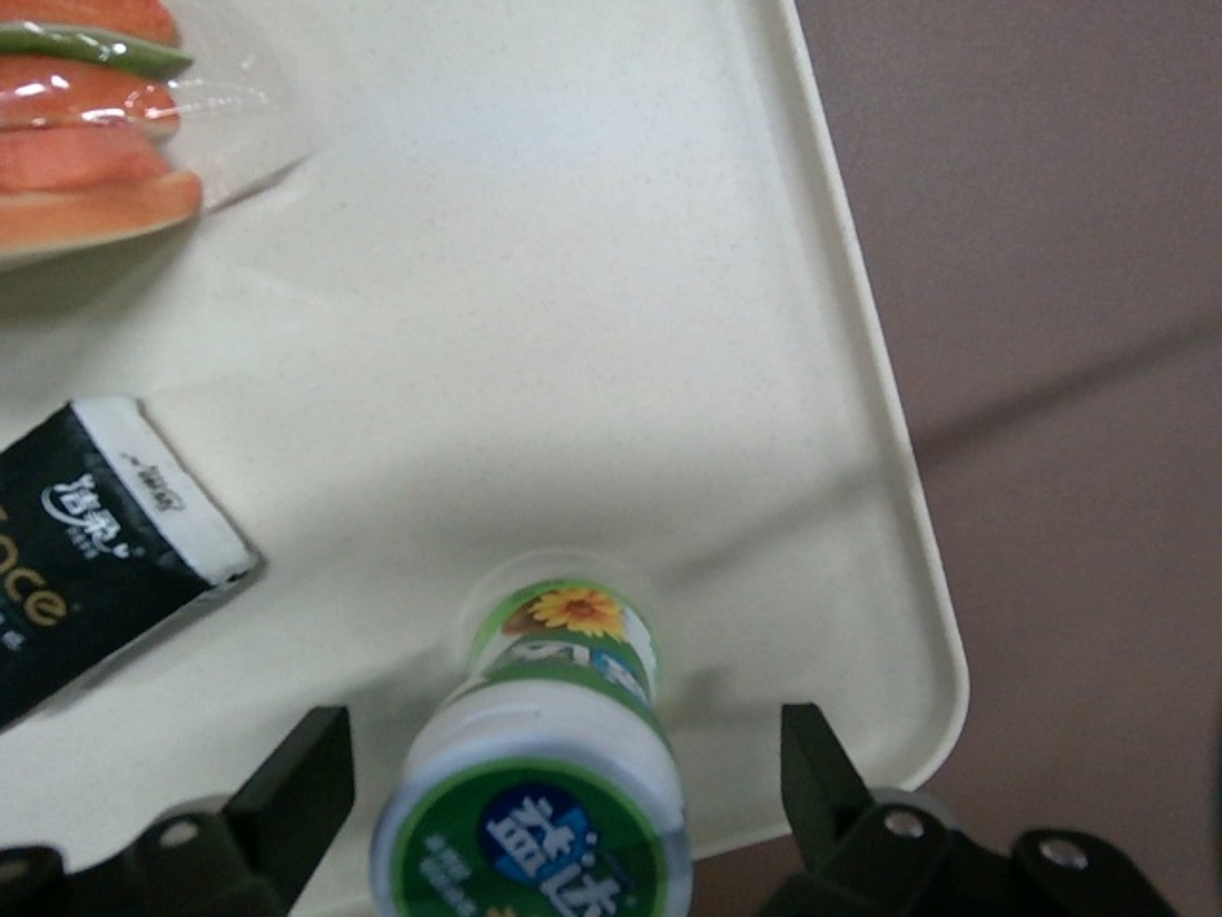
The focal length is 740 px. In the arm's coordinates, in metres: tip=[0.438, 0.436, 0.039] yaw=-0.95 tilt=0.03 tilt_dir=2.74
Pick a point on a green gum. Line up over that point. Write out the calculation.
Green gum: at (541, 814)
Spot straight below the gripper: (573, 712)
Error right in the image ≈ -0.001 m
Error up in the image ≈ 0.002 m
Image right, in the arm's axes = (cos(yaw), sin(yaw)) = (cos(-0.95), sin(-0.95)) = (0.582, -0.813)
Image up, in the arm's axes = (-sin(yaw), cos(yaw)) = (0.813, 0.582)
Move = error right × image right + error up × image up = -0.001 × (0.582, -0.813) + 0.002 × (0.813, 0.582) = (0.001, 0.002) m
Target = tip + move = (0.438, 0.436) + (0.001, 0.002) = (0.439, 0.438) m
Distance to move = √(0.001² + 0.002²) = 0.002 m
Lined up to begin with (within 0.02 m)? 0.002 < 0.02, so yes
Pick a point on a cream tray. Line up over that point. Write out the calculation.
Cream tray: at (571, 285)
Spot straight below the gripper: (573, 712)
Error right in the image ≈ -0.002 m
Error up in the image ≈ 0.091 m
Image right, in the arm's axes = (cos(yaw), sin(yaw)) = (cos(-0.95), sin(-0.95)) = (0.582, -0.813)
Image up, in the arm's axes = (-sin(yaw), cos(yaw)) = (0.813, 0.582)
Move = error right × image right + error up × image up = -0.002 × (0.582, -0.813) + 0.091 × (0.813, 0.582) = (0.073, 0.055) m
Target = tip + move = (0.438, 0.436) + (0.073, 0.055) = (0.511, 0.491) m
Distance to move = √(0.073² + 0.055²) = 0.091 m
Lined up to begin with (within 0.02 m)? 0.091 ≥ 0.02, so no
